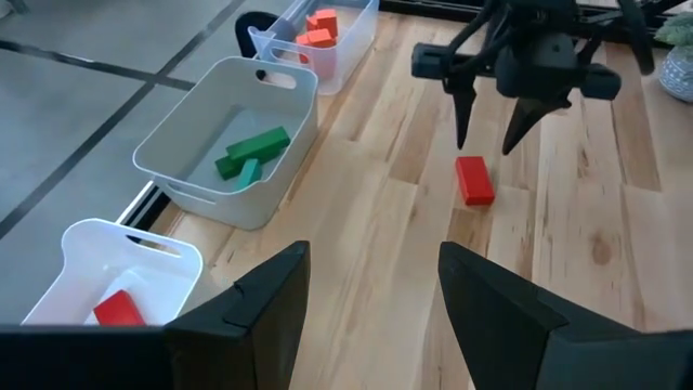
Should someone behind the camera, looking the same way, grab the block seen at (472, 173) with their right or left hand if they want to reach across their body?
Answer: left
Should a rope on the white bin seen at (234, 106) be pulled leftwards to centre it in the frame?
Answer: no
Which way should the wrist camera pan, left or right, to push the white bin seen at (234, 106) out of the image soonest?
Answer: right
